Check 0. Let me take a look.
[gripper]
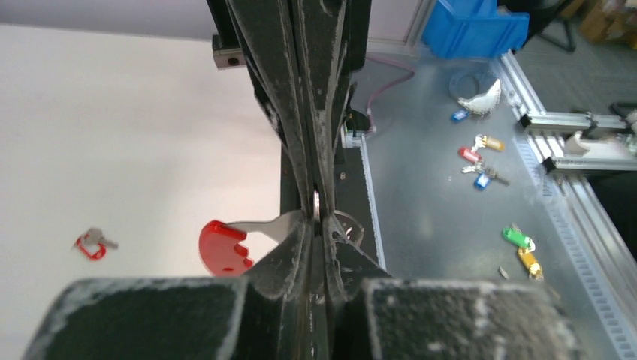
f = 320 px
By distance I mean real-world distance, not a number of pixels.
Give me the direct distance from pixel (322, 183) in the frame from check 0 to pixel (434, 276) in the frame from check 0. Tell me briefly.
roughly 0.440 meters

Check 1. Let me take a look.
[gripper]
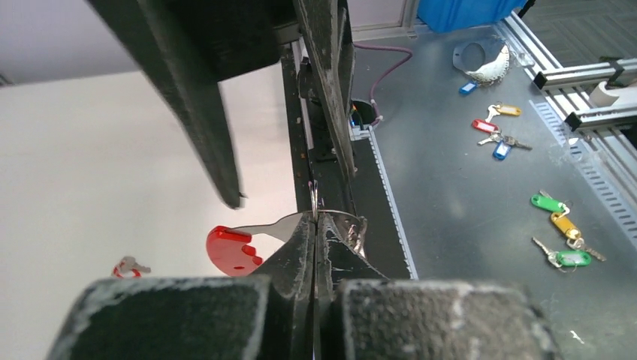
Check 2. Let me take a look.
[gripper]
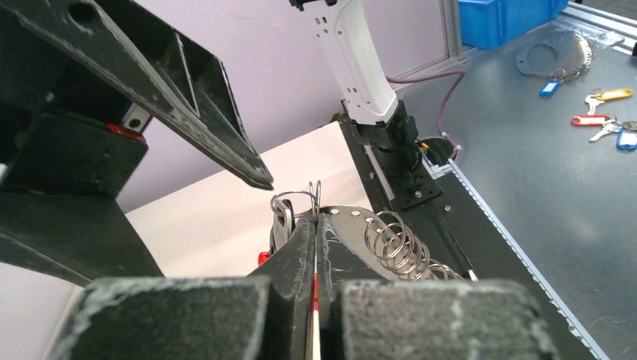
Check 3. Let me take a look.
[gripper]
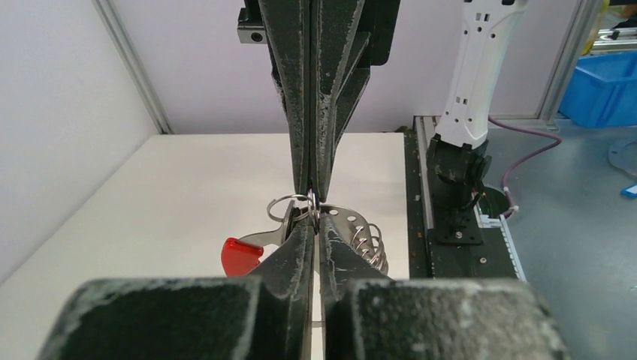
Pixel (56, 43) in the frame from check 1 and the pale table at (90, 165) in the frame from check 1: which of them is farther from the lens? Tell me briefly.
Pixel (56, 43) in the frame from check 1, I'd say.

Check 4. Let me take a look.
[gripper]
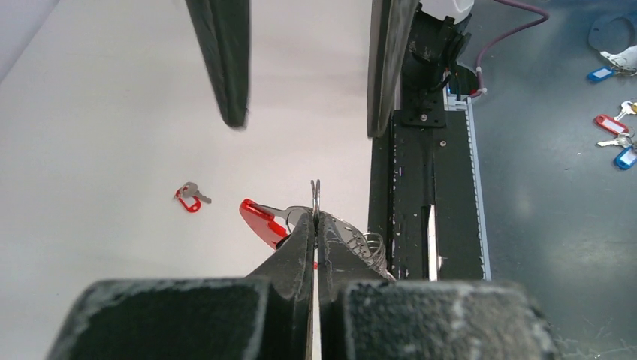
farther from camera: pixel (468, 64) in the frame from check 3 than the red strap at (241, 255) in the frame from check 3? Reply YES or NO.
YES

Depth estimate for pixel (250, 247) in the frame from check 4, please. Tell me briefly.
0.451 meters from the camera.

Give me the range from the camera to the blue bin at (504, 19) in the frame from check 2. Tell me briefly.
It's roughly 0.695 meters from the lens.

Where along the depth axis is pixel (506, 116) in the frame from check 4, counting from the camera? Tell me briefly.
Maybe 0.529 meters.

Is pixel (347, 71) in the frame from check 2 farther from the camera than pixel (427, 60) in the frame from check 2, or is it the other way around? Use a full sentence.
The farther one is pixel (427, 60) in the frame from check 2.

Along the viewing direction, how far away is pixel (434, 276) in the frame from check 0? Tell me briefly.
About 0.502 meters.

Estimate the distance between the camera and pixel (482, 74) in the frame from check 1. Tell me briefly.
I'd estimate 0.704 meters.

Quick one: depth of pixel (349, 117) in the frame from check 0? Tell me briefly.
About 0.663 meters.

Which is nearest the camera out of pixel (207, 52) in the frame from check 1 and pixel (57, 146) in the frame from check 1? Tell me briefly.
That would be pixel (207, 52) in the frame from check 1.

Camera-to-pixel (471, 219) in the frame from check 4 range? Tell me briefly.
Roughly 0.452 meters.

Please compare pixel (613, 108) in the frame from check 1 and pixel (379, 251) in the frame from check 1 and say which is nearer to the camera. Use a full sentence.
Pixel (379, 251) in the frame from check 1 is closer to the camera.

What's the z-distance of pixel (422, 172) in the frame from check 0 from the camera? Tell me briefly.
Around 0.613 meters.

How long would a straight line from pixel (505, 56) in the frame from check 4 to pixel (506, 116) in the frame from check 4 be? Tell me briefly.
They're about 0.140 meters apart.

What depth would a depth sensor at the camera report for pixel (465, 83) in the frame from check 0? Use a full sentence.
Pixel (465, 83) in the frame from check 0 sits about 0.782 meters away.

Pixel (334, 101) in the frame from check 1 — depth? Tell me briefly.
0.127 meters, roughly.

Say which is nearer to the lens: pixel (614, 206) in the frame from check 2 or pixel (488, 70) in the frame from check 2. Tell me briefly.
Closer: pixel (614, 206) in the frame from check 2

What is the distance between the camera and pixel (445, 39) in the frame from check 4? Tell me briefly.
0.434 meters or so.

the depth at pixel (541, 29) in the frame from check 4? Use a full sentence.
The camera is 0.615 meters from pixel (541, 29) in the frame from check 4.

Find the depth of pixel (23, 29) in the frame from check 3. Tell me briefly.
About 0.599 meters.

